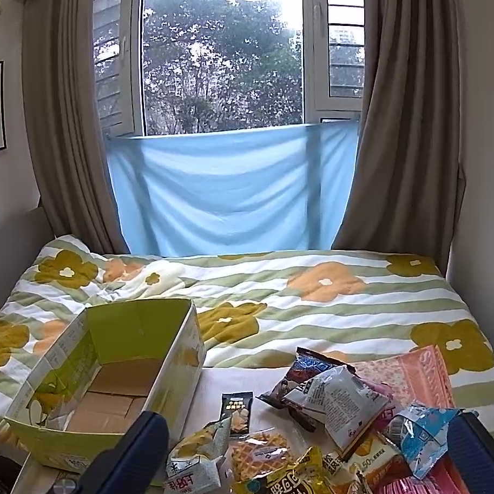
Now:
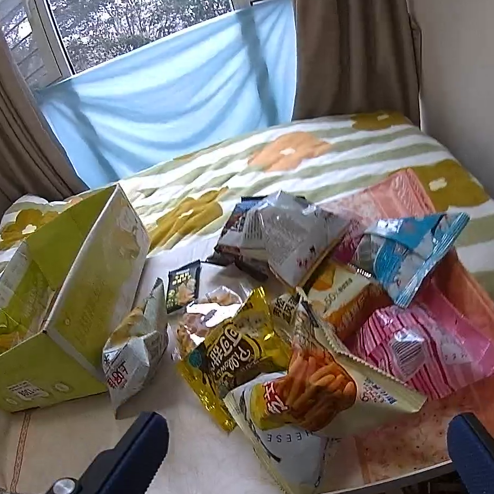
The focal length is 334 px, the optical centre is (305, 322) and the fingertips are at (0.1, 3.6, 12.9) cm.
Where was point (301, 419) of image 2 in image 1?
out of view
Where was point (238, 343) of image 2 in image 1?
[297, 486]
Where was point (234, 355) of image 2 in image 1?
out of view
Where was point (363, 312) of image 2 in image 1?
[387, 475]
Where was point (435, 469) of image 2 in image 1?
out of view
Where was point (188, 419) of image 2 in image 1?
out of view
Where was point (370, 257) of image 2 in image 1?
[400, 435]
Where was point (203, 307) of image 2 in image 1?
[259, 442]
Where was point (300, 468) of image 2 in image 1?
out of view
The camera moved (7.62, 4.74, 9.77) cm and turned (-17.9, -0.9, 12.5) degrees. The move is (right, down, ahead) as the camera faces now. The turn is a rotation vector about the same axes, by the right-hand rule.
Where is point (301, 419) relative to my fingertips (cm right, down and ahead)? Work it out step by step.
Match in image 1: out of view, so can't triangulate
Depth by eye ≈ 18.6 cm
Right of the camera ≈ -0.3 cm
Down from the camera ≈ 5.6 cm
Offset = (right, down, depth) − fingertips = (-0.3, 5.6, 18.6) − (0.1, 3.6, 12.9) = (-0.4, 2.0, 5.7) cm
Would closing now pinch that exact spot? no
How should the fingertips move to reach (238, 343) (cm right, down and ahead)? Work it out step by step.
Match in image 1: (297, 486)
Lens distortion: large, but it mostly cancels out here
With the camera's turn undone = (297, 486) rotated by (17.9, 0.9, -12.5) degrees = (324, 369)
Parallax in x = 324 − 238 = 86 px
Pixels from centre = 324 − 305 = 19 px
Depth = (focal length × move right − pixels from centre × move ahead) / parallax = (334 × 7.62 − 19 × 9.77) / 86 = (2545.08 − 185.63) / 86 = 2359.45 / 86 = 27.4 cm
Right of the camera = (x − centre x) × depth / focal length = (238 − 305) × 27.4 / 334 = -5.5 cm
Down from the camera = (y − centre y) × depth / focal length = (343 − 322) × 27.4 / 334 = 1.7 cm
Offset = (right, down, depth) − fingertips = (-5.5, 1.7, 27.4) − (0.1, 3.6, 12.9) = (-5.6, -1.9, 14.5) cm
Would closing now pinch that exact spot? no
